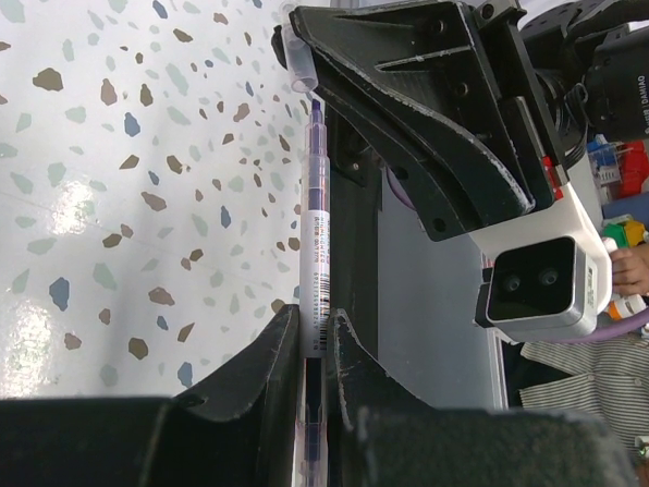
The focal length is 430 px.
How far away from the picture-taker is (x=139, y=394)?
0.935ft

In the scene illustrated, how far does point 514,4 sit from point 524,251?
0.364ft

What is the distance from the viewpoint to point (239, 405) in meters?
0.069

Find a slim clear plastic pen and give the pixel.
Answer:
(314,226)

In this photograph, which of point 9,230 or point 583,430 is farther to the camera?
point 9,230

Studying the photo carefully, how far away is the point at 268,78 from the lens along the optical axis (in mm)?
467

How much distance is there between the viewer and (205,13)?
412mm

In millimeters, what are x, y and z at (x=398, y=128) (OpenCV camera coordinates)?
(32, -49, 181)

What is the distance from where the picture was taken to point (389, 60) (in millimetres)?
172

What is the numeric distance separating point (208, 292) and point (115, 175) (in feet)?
0.364

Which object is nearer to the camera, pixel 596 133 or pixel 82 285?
pixel 596 133

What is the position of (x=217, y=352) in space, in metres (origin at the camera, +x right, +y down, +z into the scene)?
(-0.085, 0.087, 0.340)

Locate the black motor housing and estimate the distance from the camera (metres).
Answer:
(634, 78), 0.205 metres

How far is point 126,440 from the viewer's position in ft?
0.105

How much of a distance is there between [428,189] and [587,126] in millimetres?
106

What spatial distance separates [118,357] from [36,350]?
48mm

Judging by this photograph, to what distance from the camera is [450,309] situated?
709 mm

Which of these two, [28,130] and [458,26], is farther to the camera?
[28,130]

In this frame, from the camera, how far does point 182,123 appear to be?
1.186ft
